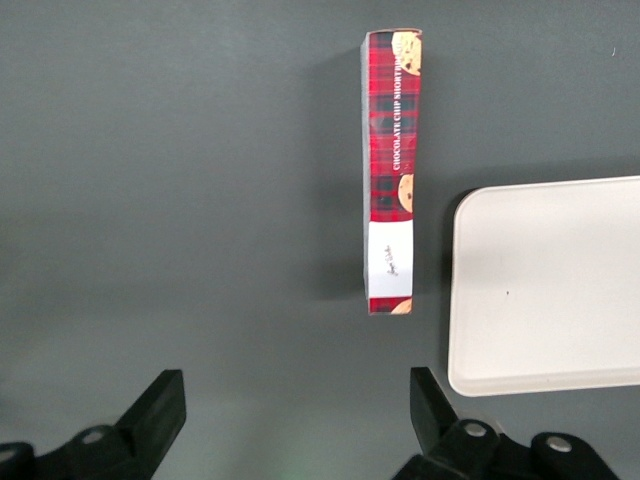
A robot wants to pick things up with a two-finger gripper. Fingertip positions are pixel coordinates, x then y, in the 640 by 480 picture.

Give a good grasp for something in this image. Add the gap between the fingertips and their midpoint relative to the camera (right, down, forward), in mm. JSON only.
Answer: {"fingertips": [[352, 185], [418, 182]], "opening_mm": 58, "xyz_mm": [54, -54, 339]}

